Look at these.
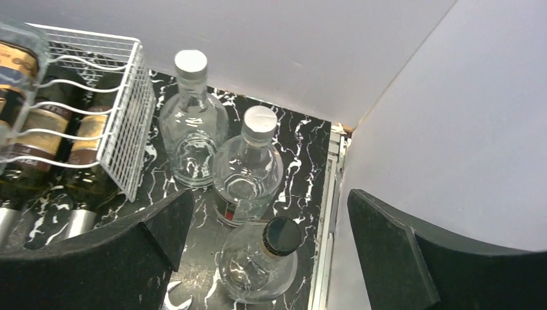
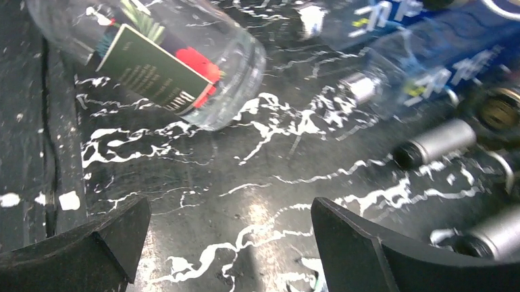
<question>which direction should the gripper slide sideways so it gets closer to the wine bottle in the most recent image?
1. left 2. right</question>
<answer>2.</answer>
